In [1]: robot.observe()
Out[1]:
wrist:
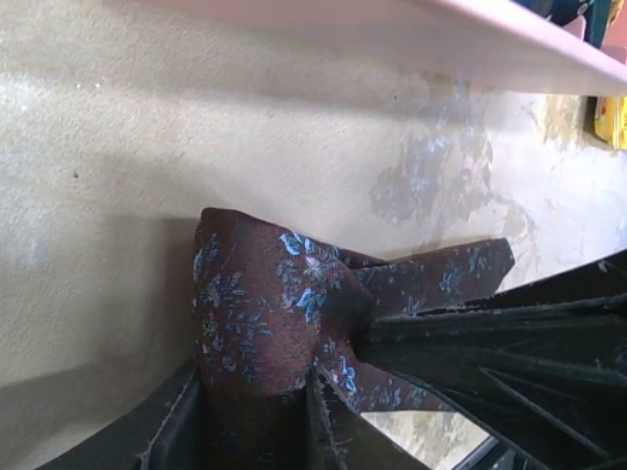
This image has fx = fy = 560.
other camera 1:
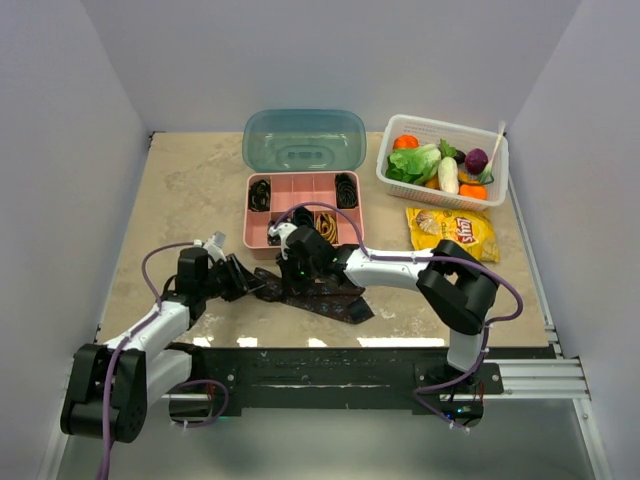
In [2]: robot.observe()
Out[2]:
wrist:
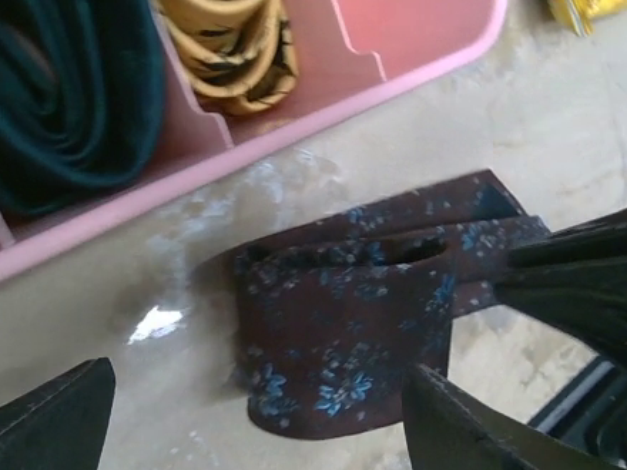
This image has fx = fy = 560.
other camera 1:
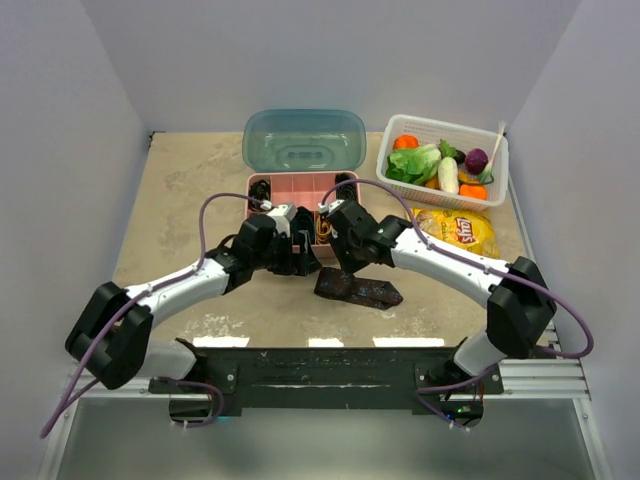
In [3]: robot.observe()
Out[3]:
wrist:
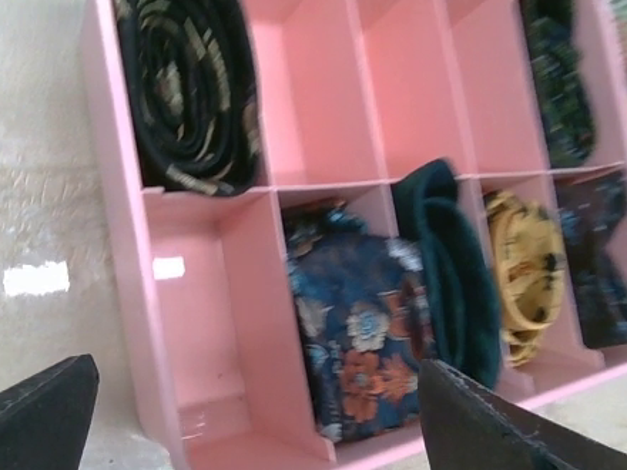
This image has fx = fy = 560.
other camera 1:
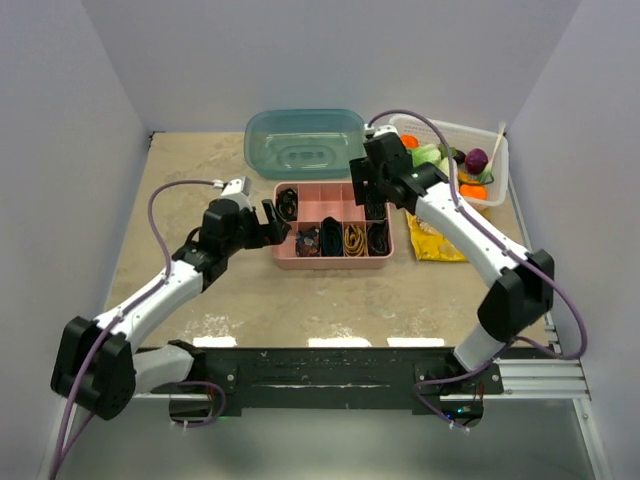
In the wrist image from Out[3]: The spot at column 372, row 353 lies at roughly 23.2 cm from the camera.
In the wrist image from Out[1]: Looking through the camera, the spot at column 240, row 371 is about 11.8 cm away.
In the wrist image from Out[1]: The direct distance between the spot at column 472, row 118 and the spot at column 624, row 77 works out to 12.1 cm.
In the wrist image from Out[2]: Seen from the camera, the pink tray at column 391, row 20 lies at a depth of 23.6 cm.
